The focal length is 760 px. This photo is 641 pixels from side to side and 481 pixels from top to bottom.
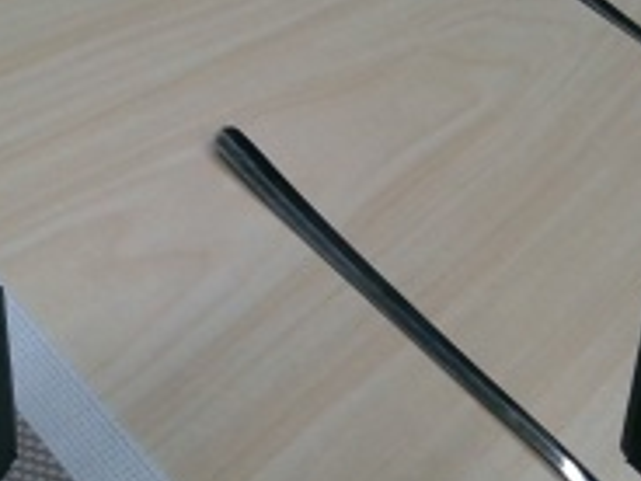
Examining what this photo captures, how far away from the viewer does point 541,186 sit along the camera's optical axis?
0.770 feet

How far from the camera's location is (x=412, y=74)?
0.252 m

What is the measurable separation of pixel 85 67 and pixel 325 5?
0.090 m

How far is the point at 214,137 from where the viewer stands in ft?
0.697

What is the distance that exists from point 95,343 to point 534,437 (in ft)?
0.340

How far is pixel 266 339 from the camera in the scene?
17.7 cm

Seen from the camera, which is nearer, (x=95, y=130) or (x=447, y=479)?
(x=447, y=479)

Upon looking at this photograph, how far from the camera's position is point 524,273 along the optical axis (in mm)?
211

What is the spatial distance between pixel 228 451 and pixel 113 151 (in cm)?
8.8

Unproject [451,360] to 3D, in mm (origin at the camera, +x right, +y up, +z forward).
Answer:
(31, -29, 186)

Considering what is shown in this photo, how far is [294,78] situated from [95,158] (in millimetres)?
71

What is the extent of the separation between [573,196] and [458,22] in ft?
0.266

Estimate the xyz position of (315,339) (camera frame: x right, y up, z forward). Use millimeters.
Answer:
(-2, -24, 180)

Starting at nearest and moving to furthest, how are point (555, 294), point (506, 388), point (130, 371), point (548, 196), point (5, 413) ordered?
point (5, 413), point (130, 371), point (506, 388), point (555, 294), point (548, 196)

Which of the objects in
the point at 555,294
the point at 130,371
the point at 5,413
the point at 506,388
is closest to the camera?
the point at 5,413

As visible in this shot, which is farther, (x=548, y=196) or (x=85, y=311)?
(x=548, y=196)

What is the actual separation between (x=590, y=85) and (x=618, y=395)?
0.124 metres

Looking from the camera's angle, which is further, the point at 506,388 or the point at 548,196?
the point at 548,196

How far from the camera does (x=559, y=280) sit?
0.213m

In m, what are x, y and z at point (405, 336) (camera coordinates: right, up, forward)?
(0.021, -0.024, 0.188)

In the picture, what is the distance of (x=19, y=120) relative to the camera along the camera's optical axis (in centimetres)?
19.8

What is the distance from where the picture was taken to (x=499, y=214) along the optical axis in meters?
0.223

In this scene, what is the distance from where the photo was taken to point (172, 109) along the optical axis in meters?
0.215
